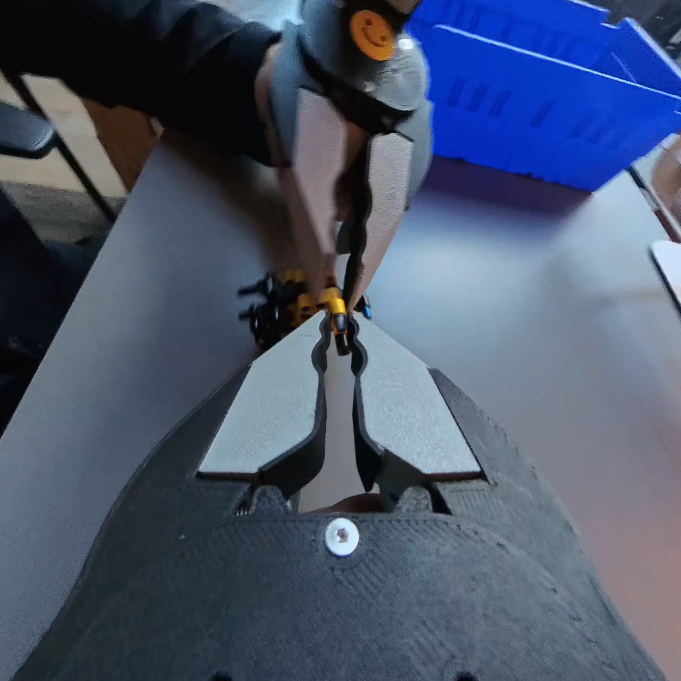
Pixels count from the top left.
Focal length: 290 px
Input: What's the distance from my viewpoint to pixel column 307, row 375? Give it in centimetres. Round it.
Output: 9 centimetres
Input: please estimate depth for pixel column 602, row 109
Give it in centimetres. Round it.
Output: 28 centimetres
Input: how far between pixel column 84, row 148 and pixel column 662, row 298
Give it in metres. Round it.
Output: 1.89 metres
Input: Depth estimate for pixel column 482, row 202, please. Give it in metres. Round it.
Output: 0.32 metres
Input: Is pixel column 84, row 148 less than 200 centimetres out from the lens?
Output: yes
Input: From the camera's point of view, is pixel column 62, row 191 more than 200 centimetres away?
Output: no
